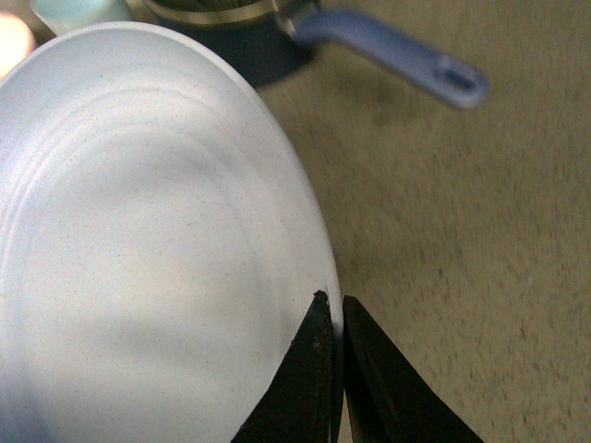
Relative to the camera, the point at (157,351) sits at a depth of 0.136 meters.
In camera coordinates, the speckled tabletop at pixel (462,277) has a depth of 0.264 meters.
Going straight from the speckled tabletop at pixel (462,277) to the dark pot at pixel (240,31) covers 0.253 meters.
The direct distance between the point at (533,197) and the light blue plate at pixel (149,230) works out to 0.282 meters.
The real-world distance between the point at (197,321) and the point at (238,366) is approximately 0.022 meters.
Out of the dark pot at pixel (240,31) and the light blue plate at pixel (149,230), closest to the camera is the light blue plate.
